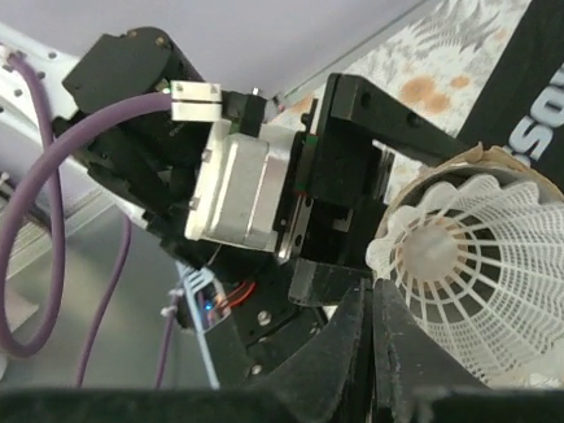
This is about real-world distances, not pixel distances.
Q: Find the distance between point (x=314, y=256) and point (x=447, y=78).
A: 45.1 cm
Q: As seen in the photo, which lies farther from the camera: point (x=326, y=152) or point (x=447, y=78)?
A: Point (x=447, y=78)
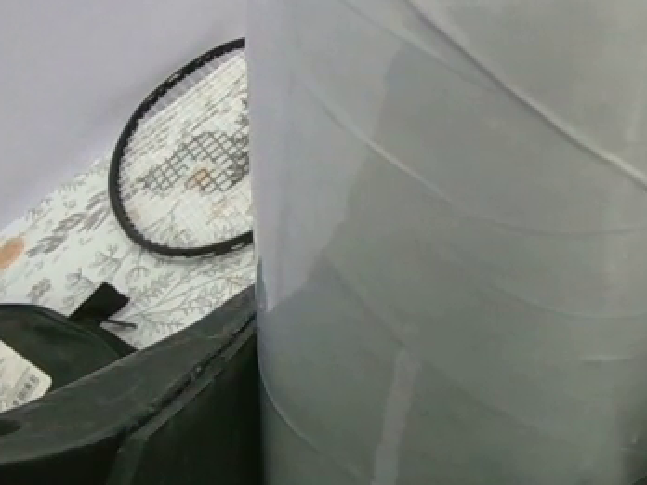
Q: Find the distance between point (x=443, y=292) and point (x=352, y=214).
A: 1.1 cm
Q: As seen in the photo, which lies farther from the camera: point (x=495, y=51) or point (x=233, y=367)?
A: Point (x=233, y=367)
